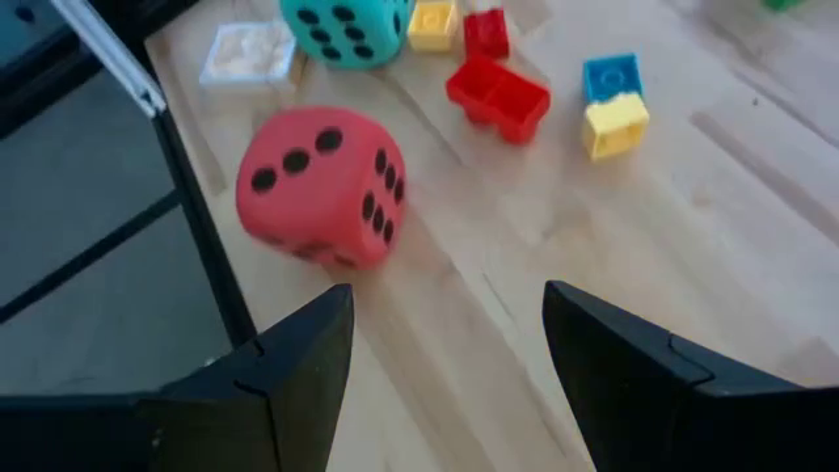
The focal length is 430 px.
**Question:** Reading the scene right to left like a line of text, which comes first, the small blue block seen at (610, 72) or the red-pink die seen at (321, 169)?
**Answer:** The small blue block

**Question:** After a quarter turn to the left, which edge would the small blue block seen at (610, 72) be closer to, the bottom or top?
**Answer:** Top

